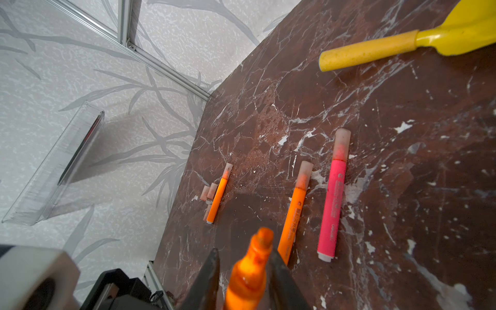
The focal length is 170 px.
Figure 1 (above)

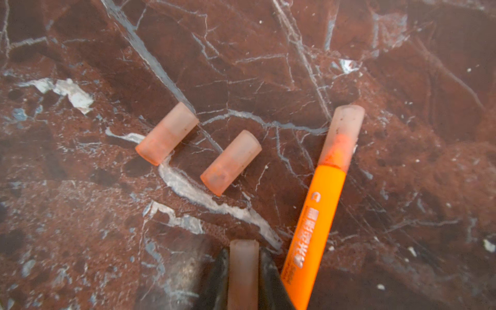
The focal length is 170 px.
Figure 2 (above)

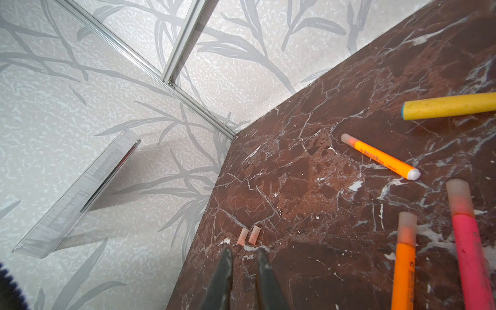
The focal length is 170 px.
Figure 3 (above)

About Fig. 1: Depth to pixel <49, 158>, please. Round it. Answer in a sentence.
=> As far as I can tell, pixel <49, 158> is 49 cm from the camera.
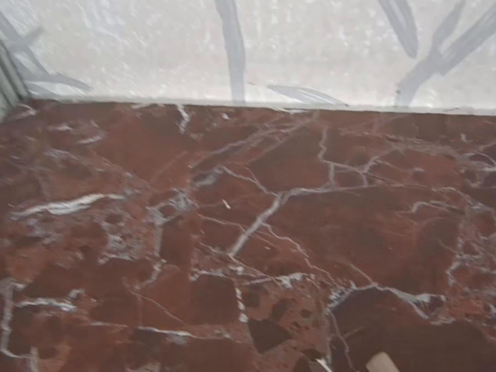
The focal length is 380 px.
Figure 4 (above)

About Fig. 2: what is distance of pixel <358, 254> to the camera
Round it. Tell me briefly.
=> Pixel <358, 254> sits 10 cm from the camera.
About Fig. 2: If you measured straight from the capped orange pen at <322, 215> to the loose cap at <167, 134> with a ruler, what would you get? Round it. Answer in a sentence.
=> The capped orange pen at <322, 215> and the loose cap at <167, 134> sit about 9 cm from each other.
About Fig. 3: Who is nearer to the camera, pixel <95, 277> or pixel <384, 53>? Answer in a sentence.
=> When pixel <95, 277> and pixel <384, 53> are compared by distance to the camera, the closer is pixel <384, 53>.
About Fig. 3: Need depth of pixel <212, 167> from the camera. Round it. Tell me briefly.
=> The image puts pixel <212, 167> at a depth of 83 cm.
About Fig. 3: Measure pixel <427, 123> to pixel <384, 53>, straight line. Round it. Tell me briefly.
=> The straight-line distance between pixel <427, 123> and pixel <384, 53> is 22 cm.
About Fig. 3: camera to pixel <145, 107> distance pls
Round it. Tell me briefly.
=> The camera is separated from pixel <145, 107> by 72 cm.
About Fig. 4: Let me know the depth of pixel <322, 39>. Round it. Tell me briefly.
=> Along the camera's viewing axis, pixel <322, 39> is 44 cm out.
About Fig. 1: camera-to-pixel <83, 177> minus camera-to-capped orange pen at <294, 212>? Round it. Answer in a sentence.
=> Seen from the camera, pixel <83, 177> lies further off than the capped orange pen at <294, 212> by about 39 cm.
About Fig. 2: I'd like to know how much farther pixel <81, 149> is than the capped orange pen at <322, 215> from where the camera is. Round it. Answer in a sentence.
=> Pixel <81, 149> is more remote from the camera than the capped orange pen at <322, 215> by 2 cm.
